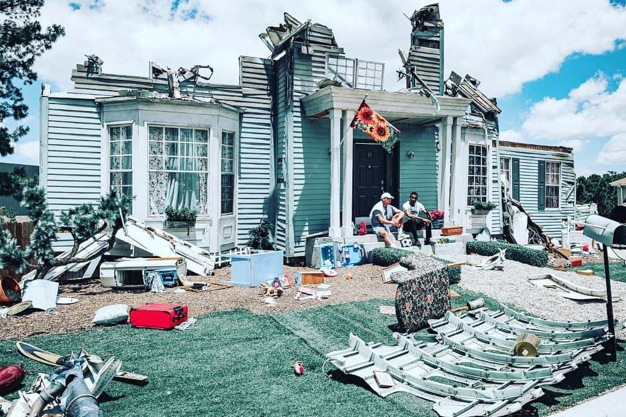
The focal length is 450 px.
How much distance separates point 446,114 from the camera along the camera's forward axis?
11860 mm

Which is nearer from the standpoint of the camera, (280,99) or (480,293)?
(480,293)

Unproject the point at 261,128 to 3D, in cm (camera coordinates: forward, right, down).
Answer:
(1153, -135, -210)

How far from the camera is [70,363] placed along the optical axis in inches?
160

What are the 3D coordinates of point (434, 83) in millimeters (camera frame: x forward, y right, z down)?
(13228, 3617, -3736)

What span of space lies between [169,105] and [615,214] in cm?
1586

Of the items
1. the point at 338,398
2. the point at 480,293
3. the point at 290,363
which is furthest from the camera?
the point at 480,293

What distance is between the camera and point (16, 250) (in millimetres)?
6793

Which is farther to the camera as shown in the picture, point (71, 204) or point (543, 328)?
point (71, 204)

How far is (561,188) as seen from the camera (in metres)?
19.7

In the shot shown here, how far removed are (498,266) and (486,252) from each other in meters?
1.61

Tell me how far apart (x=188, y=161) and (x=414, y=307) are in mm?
6411

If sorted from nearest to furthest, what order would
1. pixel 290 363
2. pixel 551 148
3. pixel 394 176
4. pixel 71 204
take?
pixel 290 363 < pixel 71 204 < pixel 394 176 < pixel 551 148

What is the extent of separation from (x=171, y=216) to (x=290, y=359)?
5793mm

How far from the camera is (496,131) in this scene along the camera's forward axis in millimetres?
14980

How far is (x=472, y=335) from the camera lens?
5.40 meters

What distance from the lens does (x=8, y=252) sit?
6.70m

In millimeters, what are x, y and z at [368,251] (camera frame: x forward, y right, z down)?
(10512, 1310, 1022)

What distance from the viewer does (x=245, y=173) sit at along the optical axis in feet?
37.1

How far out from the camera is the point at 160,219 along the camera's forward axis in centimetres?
984

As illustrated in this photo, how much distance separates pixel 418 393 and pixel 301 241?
722 cm

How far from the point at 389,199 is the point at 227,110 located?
4.42 m
